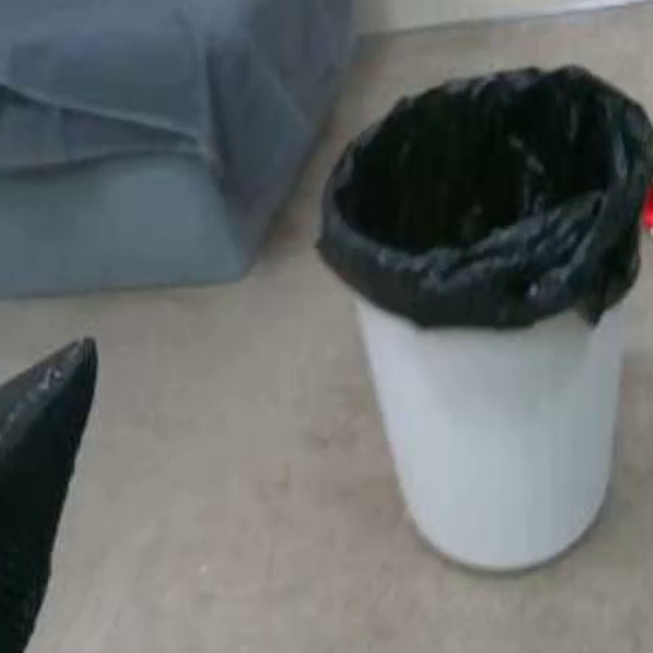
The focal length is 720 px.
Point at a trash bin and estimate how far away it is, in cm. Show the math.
Location: (513, 379)
Edge pixels: (356, 292), (622, 331)
Span in the image = √((622 - 356)² + (331 - 292)²) = 269 px
Physical span ≈ 19.9 cm
Depth = focal length · physical span / span in the image = 720 · 19.9 / 269 = 53.3 cm
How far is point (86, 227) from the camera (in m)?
1.08
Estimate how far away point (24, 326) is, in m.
1.13
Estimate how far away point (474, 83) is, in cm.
63.8
